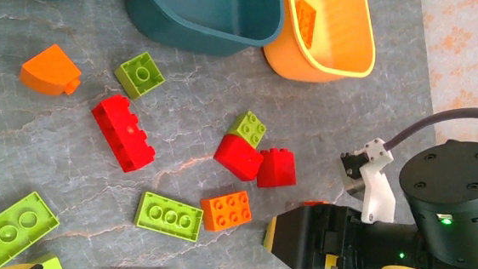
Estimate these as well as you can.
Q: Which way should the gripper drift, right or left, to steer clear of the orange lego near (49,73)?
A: right
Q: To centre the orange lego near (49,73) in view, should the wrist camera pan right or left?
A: left
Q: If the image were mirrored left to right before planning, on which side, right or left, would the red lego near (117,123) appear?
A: right
